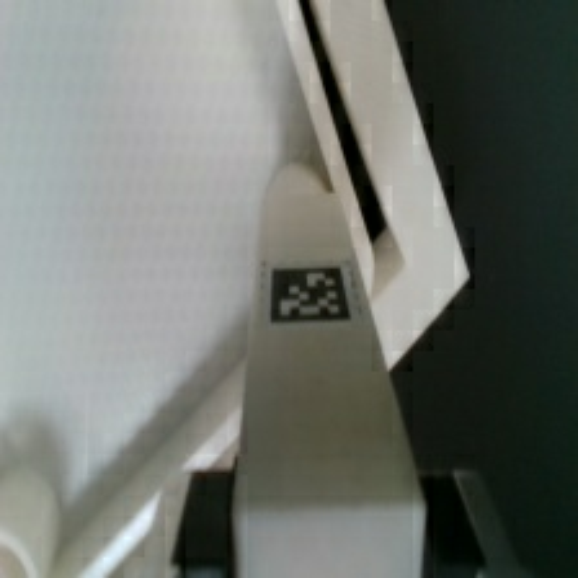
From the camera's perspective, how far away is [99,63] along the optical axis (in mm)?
168

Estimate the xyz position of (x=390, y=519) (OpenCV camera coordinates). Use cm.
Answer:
(1.6, 2.1, 6.6)

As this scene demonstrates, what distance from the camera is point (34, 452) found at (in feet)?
0.67

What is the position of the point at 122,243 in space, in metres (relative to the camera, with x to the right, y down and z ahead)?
(-0.077, -0.010, 0.184)

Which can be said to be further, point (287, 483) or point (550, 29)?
point (550, 29)

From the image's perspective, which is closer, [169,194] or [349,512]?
[349,512]

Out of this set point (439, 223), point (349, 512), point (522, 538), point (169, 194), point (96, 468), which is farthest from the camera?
point (522, 538)

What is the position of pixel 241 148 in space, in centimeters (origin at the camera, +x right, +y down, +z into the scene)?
(-2.3, -3.4, 17.9)

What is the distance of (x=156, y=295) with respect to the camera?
0.624 ft

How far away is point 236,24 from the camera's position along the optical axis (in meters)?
0.17

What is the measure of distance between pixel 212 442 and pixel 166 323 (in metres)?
0.04

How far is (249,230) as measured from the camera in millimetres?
187

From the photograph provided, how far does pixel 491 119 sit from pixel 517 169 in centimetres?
1.9

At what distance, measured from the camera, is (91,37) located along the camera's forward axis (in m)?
0.17

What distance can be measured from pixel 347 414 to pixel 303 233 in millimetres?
53

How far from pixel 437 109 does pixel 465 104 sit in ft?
0.04

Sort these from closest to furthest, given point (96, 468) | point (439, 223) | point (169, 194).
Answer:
1. point (439, 223)
2. point (169, 194)
3. point (96, 468)

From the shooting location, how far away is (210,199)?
0.600 ft

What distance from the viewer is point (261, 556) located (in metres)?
0.07

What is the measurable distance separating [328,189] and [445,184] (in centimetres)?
5.7

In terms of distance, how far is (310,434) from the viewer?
74 millimetres

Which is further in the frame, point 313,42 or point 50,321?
point 50,321

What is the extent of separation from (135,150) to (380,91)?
104mm
